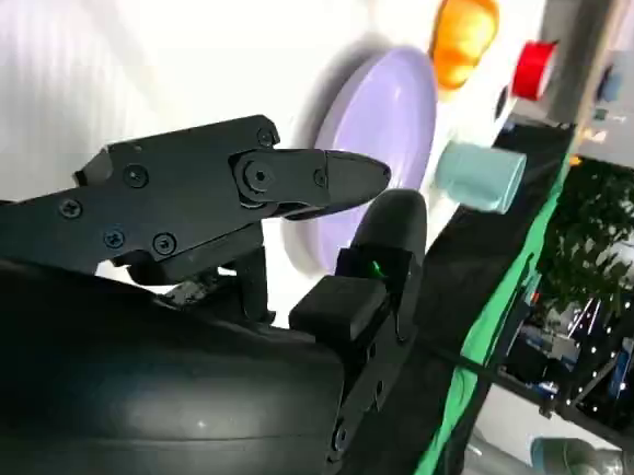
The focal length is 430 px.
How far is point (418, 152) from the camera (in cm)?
42.5
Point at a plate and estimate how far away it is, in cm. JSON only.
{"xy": [377, 131], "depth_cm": 36.0}
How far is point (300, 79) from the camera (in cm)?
26.1
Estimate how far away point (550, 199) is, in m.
1.07
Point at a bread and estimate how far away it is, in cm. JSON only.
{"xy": [464, 35], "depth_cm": 39.2}
